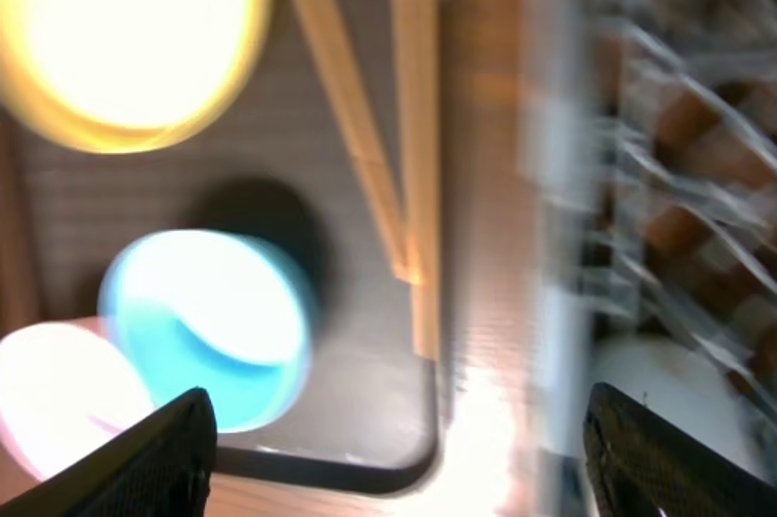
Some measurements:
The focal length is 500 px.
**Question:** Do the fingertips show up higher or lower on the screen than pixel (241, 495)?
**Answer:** The fingertips are higher in the picture.

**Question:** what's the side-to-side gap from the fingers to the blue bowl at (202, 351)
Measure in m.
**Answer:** From here, 0.123 m to the left.

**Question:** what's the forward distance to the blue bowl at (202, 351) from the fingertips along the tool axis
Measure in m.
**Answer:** Close to 0.193 m.

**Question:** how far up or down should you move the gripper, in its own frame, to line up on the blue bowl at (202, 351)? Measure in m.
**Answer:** Go 0.123 m down.

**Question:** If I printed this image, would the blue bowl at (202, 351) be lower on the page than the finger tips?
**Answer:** No.

